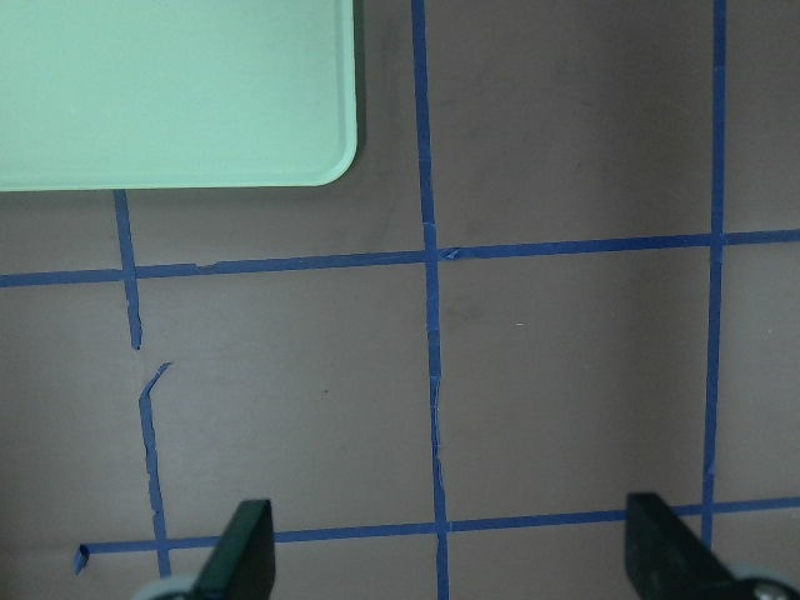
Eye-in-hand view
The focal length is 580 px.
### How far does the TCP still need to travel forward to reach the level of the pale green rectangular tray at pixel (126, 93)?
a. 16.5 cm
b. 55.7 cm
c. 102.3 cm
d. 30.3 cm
d

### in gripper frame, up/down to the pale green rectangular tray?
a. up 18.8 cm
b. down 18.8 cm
a

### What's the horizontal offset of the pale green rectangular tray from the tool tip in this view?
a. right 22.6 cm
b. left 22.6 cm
b

